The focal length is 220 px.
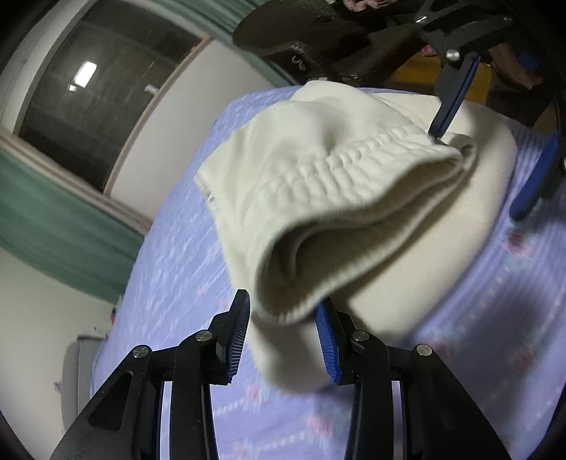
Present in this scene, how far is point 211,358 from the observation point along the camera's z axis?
0.07 meters

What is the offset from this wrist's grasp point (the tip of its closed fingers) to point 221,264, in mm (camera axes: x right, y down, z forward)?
(-64, -7, 100)

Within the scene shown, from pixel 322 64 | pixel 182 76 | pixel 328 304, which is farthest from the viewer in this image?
pixel 182 76

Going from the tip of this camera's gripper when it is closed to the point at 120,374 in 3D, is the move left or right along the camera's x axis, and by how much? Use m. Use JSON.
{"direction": "left", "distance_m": 0.054}

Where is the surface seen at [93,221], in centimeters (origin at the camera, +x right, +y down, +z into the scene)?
(-145.2, -14.0, 122.6)

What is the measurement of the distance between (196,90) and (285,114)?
5.228 ft

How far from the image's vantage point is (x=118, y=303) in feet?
5.76

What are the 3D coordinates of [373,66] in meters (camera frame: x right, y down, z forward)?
(0.237, -0.439, 0.387)

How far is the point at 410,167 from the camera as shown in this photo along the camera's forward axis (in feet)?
0.27

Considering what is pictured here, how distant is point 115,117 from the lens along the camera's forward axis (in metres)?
1.15

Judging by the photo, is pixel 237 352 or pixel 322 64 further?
pixel 322 64

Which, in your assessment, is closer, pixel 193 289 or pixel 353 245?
pixel 353 245

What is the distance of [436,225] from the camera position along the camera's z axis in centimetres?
9.6

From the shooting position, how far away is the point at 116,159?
4.360 ft

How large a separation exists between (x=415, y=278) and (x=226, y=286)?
0.547 ft

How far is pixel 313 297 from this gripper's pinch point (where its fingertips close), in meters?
0.03

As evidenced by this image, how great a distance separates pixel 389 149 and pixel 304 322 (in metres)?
0.10

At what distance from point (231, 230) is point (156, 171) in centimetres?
167.2

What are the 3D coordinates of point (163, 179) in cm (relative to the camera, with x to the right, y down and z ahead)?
(-92.4, -47.2, 151.4)

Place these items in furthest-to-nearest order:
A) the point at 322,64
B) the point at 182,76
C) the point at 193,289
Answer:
the point at 182,76 → the point at 322,64 → the point at 193,289

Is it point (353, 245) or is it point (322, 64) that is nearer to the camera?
point (353, 245)

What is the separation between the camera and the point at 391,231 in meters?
0.10

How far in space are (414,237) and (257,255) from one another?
0.08 m

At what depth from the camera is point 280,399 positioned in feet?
0.38

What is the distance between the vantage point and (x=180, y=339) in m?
0.23

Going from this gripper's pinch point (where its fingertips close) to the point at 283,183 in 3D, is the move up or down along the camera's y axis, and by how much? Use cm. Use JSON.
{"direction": "up", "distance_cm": 6.3}

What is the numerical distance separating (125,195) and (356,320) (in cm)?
189.6
